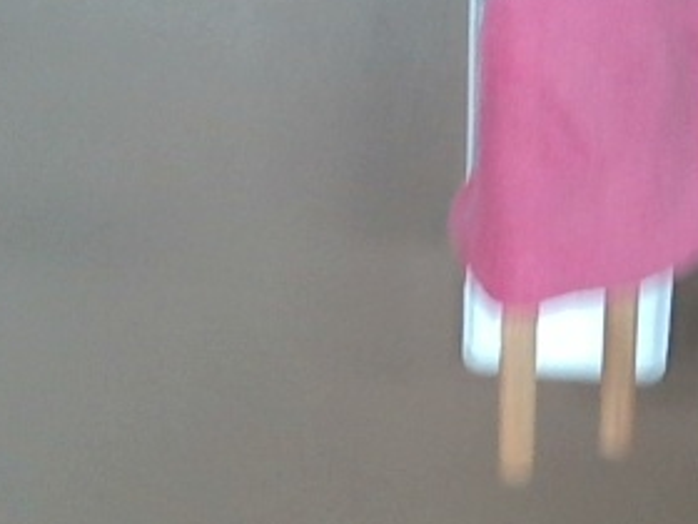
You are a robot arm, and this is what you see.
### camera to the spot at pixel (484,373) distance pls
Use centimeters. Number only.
51.4

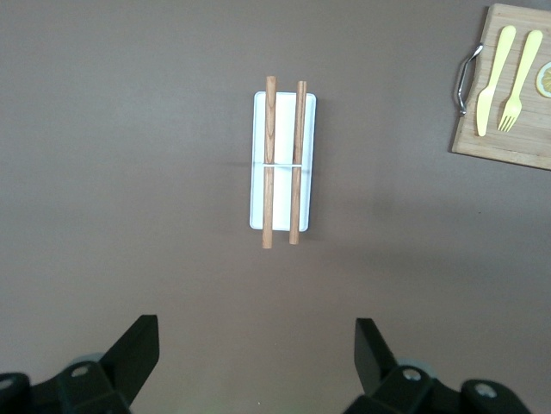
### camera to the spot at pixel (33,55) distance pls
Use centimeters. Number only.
58.3

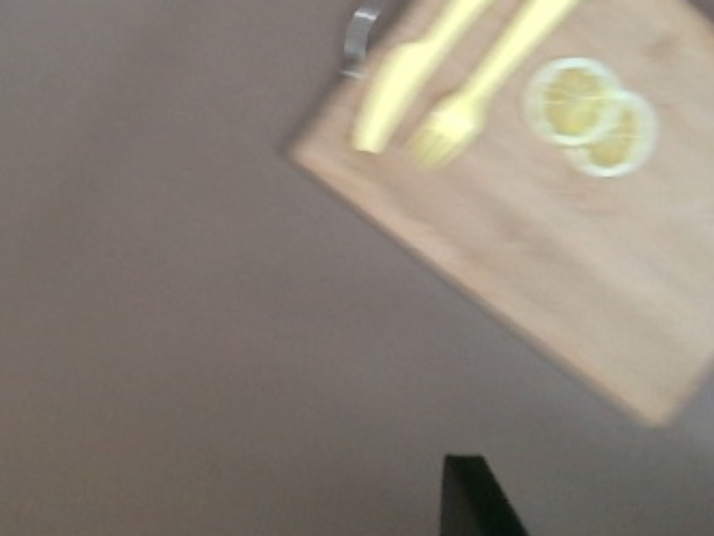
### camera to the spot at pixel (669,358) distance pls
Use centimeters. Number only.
63.2

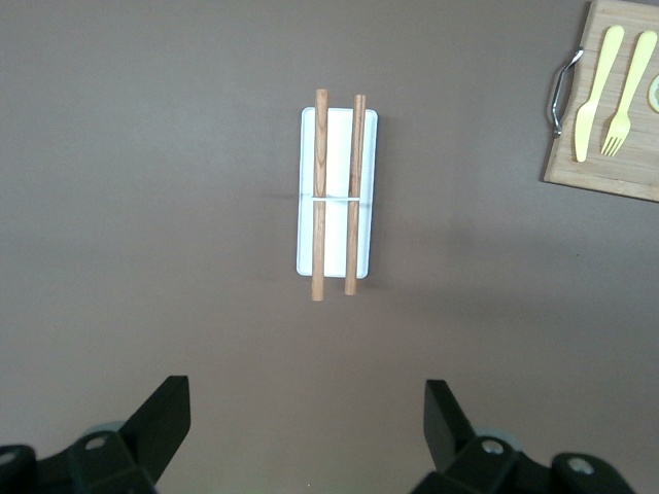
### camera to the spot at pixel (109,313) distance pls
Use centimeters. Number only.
62.8

